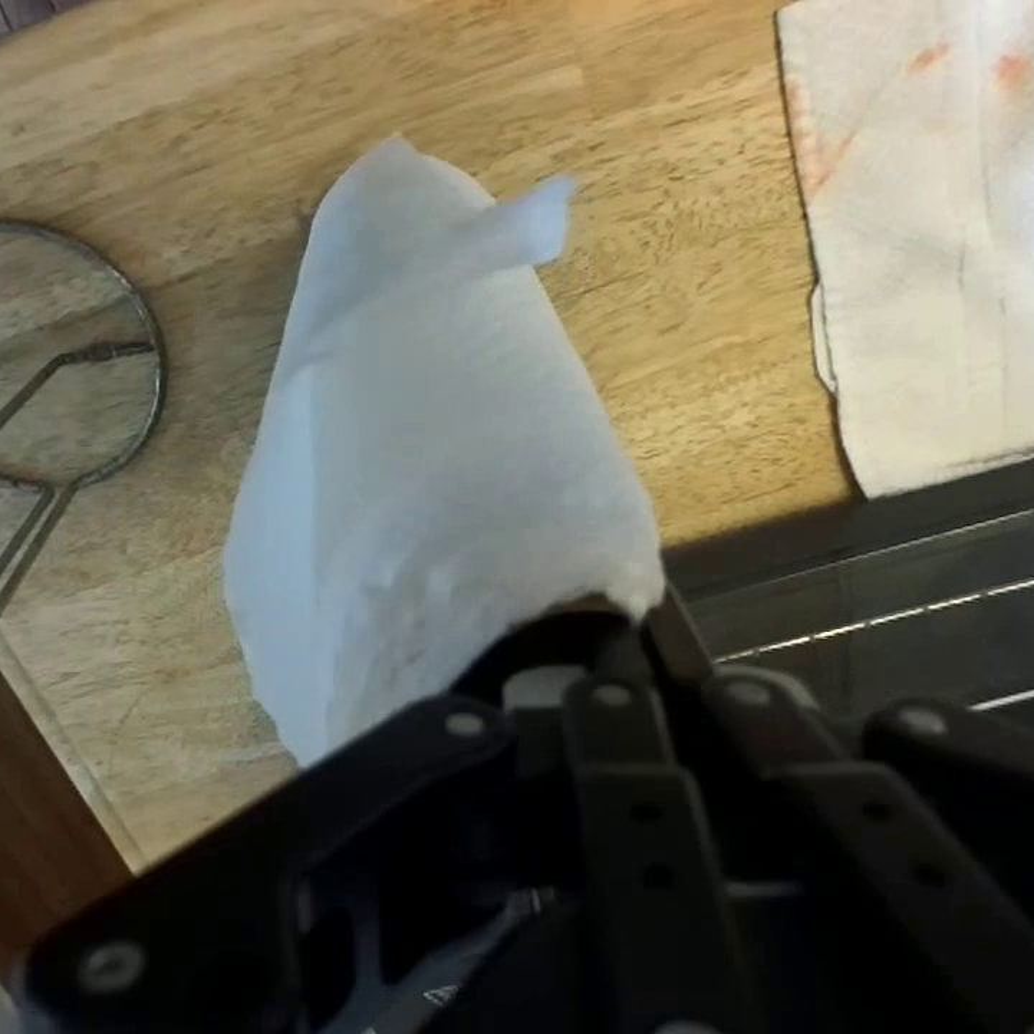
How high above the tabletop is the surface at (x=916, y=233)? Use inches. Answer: Its height is 0.0 in.
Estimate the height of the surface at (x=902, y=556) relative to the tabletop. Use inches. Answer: It's 2.0 in up.
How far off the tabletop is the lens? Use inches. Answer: It's 18.1 in up.
